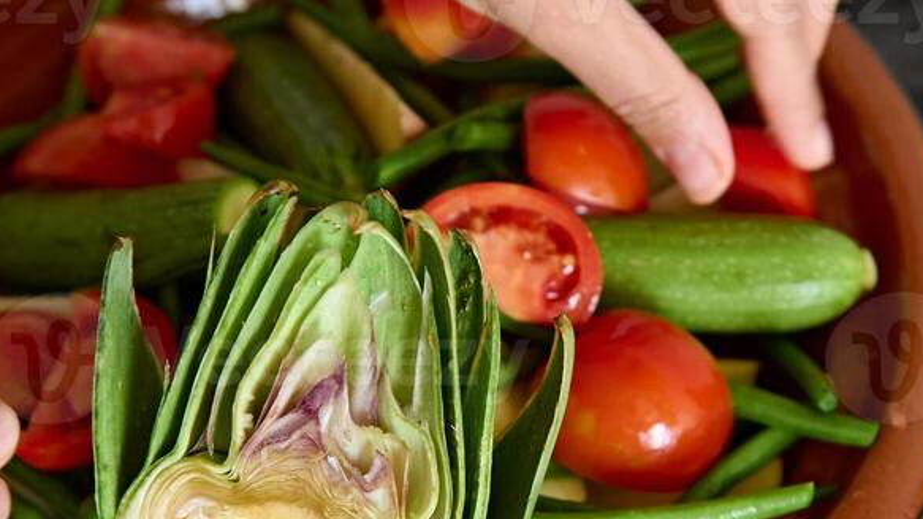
lens-to-whole zucchini at <732, 271> distance: 24 inches.
the whole zucchini at <732, 271> aperture needed: 1 inch.
camera-to-red tomato at <643, 405> distance: 22 inches.
depth to the halved artichoke at <323, 454>: 21 inches.
